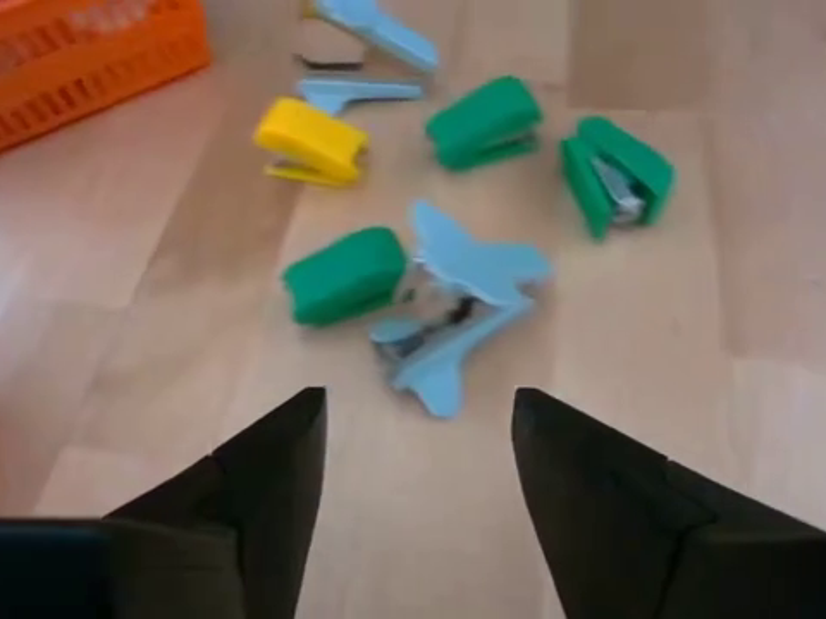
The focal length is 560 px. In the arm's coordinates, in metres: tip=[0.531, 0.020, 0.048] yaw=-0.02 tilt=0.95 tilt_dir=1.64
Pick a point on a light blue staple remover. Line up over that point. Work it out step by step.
Light blue staple remover: at (462, 312)
Where the gripper would land: (425, 486)
Offset right in the image: about 0.013 m
Offset up in the image: about 0.045 m
Image right, in the arm's axes = (cos(yaw), sin(yaw)) = (cos(-0.02), sin(-0.02)) = (1.000, -0.020)
Image up, in the arm's axes = (-sin(yaw), cos(yaw)) = (0.020, 1.000)
Move = offset right * image right + offset up * image up = 0.013 * (1.000, -0.020) + 0.045 * (0.020, 1.000) = (0.014, 0.045) m
Target = tip + move = (0.531, 0.020) + (0.014, 0.045) = (0.545, 0.065) m
Length of the move = sqrt(0.014^2 + 0.045^2) = 0.047 m
Lined up already (within 0.02 m)? 0.047 >= 0.02, so no
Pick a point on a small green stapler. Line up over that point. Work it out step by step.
Small green stapler: at (346, 277)
Where the gripper would land: (425, 486)
Offset right in the image: about -0.019 m
Offset up in the image: about 0.057 m
Image right, in the arm's axes = (cos(yaw), sin(yaw)) = (cos(-0.02), sin(-0.02)) = (1.000, -0.020)
Image up, in the arm's axes = (-sin(yaw), cos(yaw)) = (0.020, 1.000)
Move = offset right * image right + offset up * image up = -0.019 * (1.000, -0.020) + 0.057 * (0.020, 1.000) = (-0.018, 0.057) m
Target = tip + move = (0.531, 0.020) + (-0.018, 0.057) = (0.513, 0.077) m
Length of the move = sqrt((-0.018)^2 + 0.057^2) = 0.060 m
Lined up already (within 0.02 m)? 0.060 >= 0.02, so no
